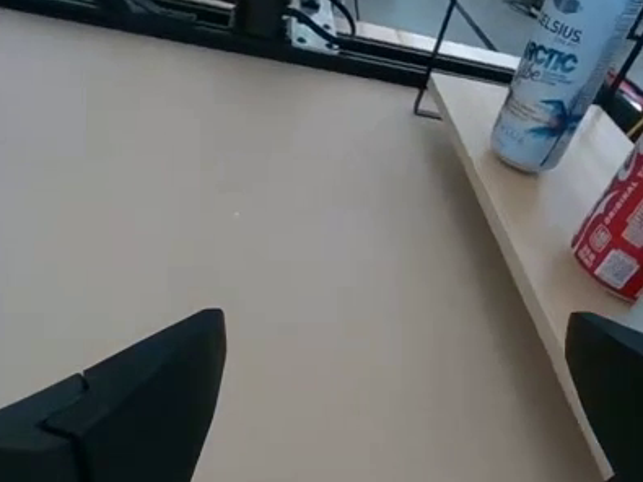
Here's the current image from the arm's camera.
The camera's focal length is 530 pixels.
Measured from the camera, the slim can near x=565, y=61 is 32.9 cm away.
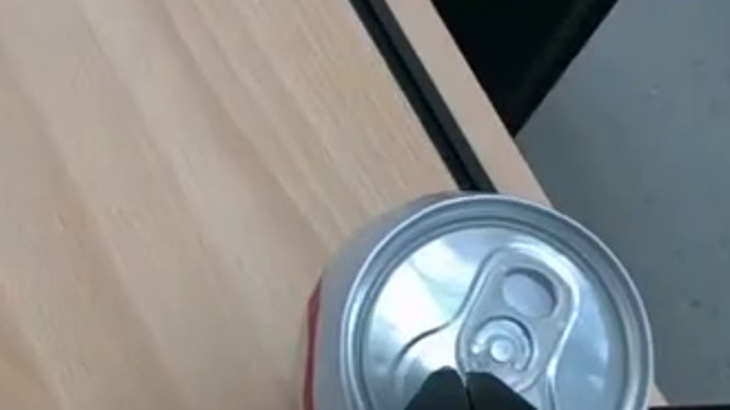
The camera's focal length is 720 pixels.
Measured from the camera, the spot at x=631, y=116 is 120.4 cm away.
